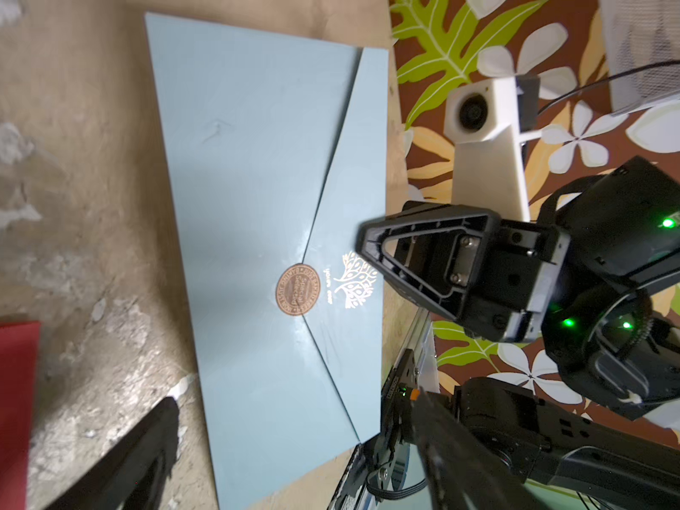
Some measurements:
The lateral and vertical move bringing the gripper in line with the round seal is 0.2 centimeters to the left and 0.4 centimeters up.
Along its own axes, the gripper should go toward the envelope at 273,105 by 1.2 centimeters to the left and 8.5 centimeters up.
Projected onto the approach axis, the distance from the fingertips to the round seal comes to 5.8 centimeters.
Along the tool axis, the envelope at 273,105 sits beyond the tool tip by 7.4 centimeters.
